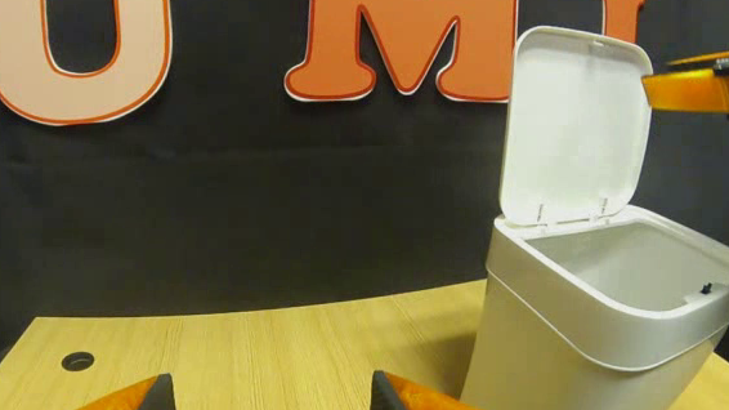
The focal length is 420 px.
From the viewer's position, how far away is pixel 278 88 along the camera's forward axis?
19.56 inches

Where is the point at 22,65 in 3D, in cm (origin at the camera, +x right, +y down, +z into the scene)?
(-42.4, -21.3, 36.5)

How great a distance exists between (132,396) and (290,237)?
48.2 centimetres

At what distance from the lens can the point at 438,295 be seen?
718 millimetres

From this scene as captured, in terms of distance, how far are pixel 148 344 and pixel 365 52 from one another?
574 millimetres

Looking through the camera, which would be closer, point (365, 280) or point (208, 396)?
point (208, 396)

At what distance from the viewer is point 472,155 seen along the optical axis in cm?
62.0

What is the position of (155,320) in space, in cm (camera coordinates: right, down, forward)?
(-33.7, 22.1, 59.2)

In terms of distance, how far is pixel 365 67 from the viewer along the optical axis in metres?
0.518

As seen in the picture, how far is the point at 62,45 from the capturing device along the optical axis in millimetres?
378

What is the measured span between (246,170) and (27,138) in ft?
1.039

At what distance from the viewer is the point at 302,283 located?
24.70 inches

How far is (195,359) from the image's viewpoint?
518 millimetres

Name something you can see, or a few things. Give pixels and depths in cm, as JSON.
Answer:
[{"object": "wooden tabletop", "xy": [271, 352], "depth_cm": 55.3}]

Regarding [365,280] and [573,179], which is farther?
[365,280]

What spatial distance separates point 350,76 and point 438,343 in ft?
1.484

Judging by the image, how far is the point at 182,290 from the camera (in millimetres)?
575

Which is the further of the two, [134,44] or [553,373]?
[134,44]
